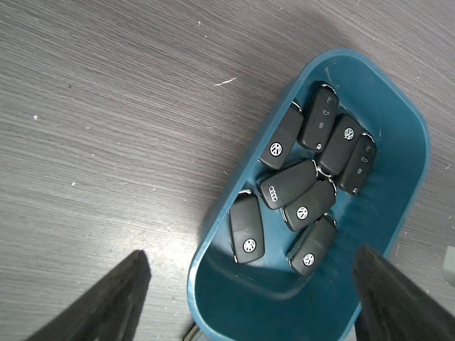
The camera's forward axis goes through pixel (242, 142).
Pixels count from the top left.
Operator: Give three numbers, x, y, z, in cm: the position of the badged car key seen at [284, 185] relative to the camera, with axes x right, y down, z forward.
Robot: (3.7, 4.4, 22.2)
